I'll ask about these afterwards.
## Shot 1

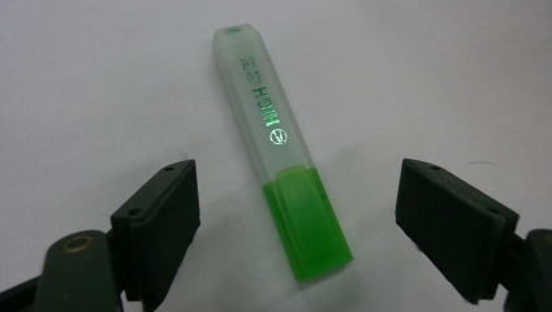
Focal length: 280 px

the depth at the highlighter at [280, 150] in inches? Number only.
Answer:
4.7
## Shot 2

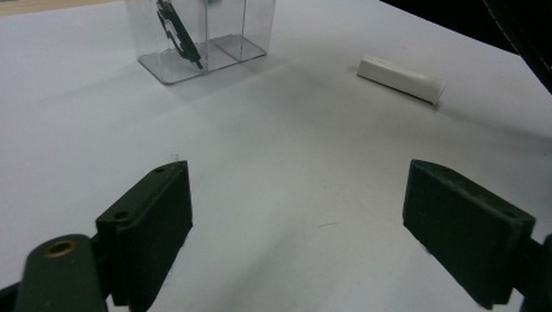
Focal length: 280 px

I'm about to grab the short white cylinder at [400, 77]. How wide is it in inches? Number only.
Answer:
0.9
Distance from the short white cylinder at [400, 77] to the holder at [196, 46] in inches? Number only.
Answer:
8.2
